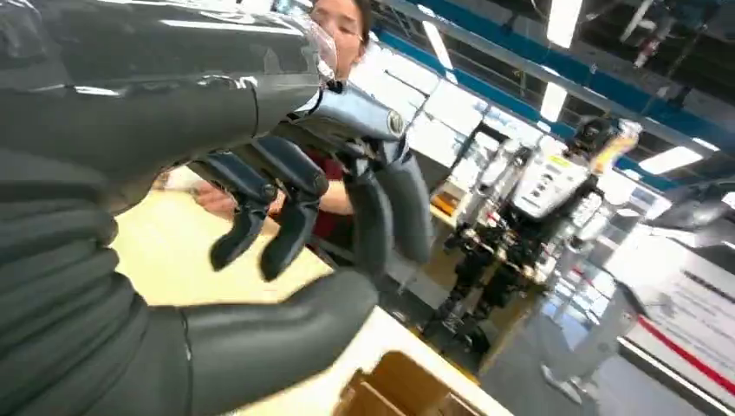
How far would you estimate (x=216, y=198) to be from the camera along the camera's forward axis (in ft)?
1.736

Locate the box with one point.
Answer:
(390, 389)
